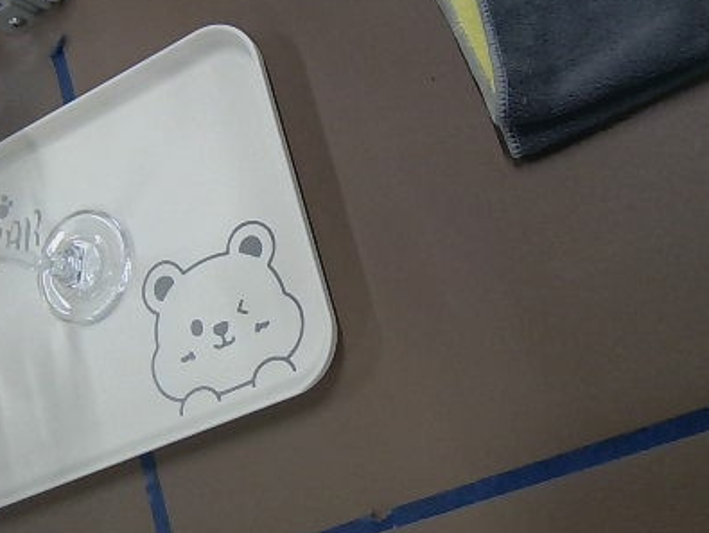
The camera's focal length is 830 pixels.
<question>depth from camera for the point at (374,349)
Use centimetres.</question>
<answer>43.1 cm.</answer>
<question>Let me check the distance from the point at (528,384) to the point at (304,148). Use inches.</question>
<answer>7.2 in.</answer>
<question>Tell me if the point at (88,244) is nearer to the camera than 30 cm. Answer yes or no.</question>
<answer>No.</answer>
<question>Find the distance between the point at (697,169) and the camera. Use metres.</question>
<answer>0.367 m.</answer>
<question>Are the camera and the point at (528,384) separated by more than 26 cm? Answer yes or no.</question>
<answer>Yes.</answer>
